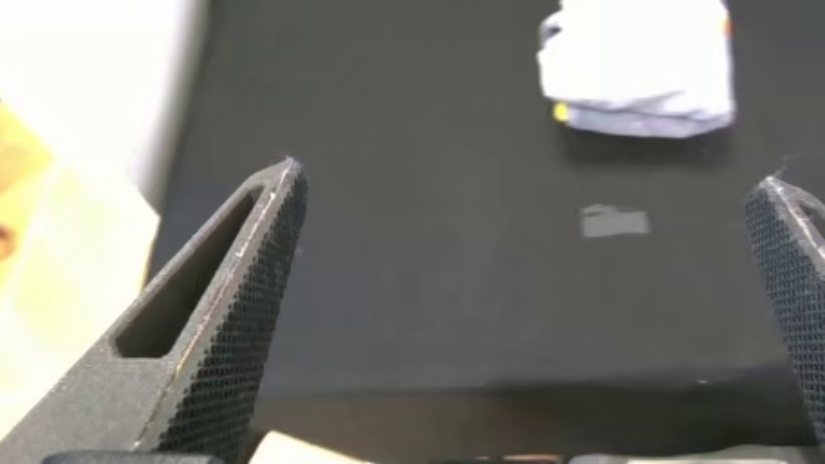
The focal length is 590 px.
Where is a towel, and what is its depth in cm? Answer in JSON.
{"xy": [634, 38], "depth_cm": 62.2}
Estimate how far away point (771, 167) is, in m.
0.605
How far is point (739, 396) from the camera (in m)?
0.487
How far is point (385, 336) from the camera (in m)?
0.507
